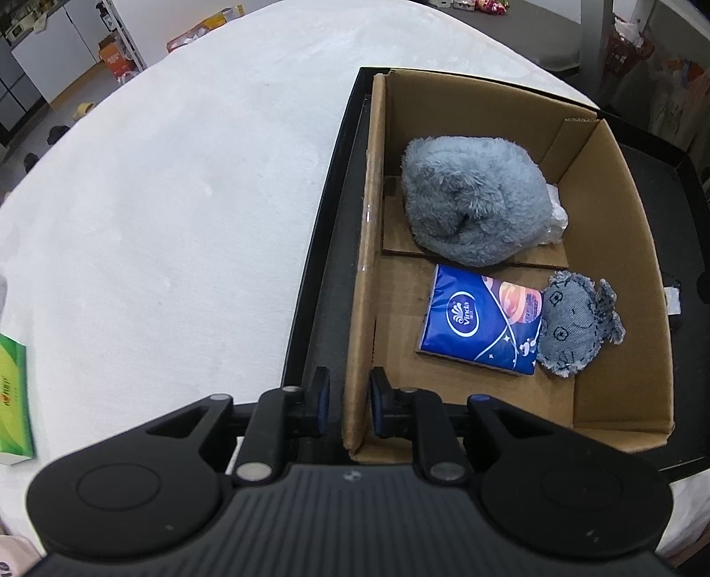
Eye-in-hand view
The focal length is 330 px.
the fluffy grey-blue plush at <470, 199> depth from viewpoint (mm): 152
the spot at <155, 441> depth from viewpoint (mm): 61
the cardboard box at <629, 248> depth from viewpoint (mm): 130
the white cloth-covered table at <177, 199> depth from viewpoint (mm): 262
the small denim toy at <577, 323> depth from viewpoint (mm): 156
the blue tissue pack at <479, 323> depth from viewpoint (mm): 167
